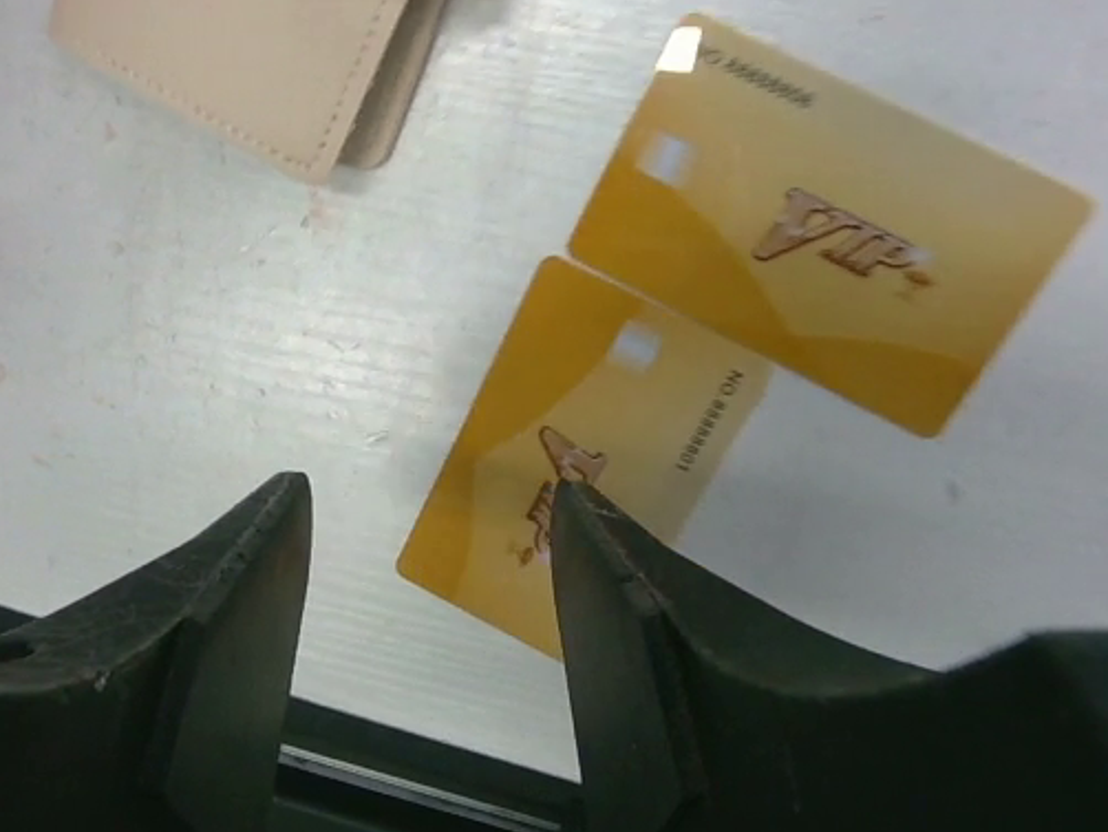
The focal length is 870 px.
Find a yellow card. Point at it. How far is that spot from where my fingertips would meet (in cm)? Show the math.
Where the fingertips would meet: at (428, 494), depth ≈ 14.9 cm
Yellow card: at (850, 239), depth ≈ 17.1 cm
Ahead = object depth - fingertip depth = 17.1 - 14.9 = 2.2 cm
Right of the fingertips ≈ 8.3 cm
Down from the fingertips ≈ -4.8 cm
Total distance = √(ahead² + right² + down²) = √(2.2² + 8.3² + (-4.8)²) = 9.8 cm
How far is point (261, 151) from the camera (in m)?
0.178
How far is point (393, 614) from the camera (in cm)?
21.4
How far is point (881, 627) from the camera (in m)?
0.186
